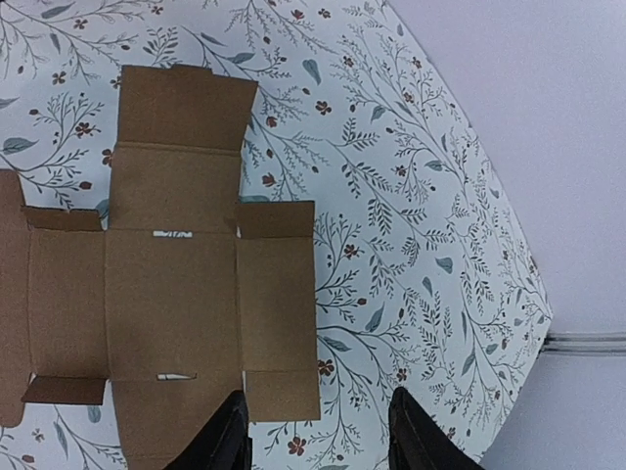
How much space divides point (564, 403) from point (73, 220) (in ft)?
2.196

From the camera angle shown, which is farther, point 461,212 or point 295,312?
point 461,212

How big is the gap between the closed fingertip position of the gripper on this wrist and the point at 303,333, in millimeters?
164

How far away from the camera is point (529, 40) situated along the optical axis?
30.6 cm

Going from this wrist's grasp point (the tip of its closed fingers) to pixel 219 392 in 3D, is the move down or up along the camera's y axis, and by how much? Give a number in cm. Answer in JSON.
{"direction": "down", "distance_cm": 6.8}

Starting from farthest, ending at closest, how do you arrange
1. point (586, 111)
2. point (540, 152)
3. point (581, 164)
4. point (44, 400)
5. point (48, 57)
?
point (540, 152) → point (581, 164) → point (586, 111) → point (48, 57) → point (44, 400)

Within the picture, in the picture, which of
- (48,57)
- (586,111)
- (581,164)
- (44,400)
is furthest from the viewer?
(581,164)

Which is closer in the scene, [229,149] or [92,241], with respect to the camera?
[92,241]

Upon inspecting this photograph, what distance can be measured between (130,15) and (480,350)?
54.3 centimetres

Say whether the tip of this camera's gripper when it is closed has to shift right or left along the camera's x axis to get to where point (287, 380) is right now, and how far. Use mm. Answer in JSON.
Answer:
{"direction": "left", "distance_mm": 22}

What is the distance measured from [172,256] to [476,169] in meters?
0.398

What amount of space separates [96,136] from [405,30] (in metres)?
0.422

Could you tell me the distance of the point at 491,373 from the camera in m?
0.381

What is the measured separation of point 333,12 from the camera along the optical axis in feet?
1.150

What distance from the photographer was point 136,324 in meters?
0.209

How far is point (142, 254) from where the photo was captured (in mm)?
219

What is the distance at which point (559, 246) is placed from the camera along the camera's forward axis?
0.424 metres

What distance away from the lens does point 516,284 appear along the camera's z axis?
0.437 metres

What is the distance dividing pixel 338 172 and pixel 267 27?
173mm

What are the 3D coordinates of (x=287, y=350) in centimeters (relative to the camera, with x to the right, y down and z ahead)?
(-2.1, 9.1, 24.7)

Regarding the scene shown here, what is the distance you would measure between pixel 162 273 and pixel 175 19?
0.237 meters

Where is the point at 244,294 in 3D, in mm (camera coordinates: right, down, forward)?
(-54, 47, 247)

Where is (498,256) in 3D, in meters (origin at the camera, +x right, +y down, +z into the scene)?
(0.257, 0.032, 0.419)

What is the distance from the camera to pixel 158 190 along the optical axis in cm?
23.1

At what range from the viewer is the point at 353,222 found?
0.310 meters

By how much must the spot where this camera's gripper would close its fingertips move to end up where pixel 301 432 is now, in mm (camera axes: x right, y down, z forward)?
(-12, 118, 159)

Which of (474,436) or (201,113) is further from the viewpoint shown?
(474,436)
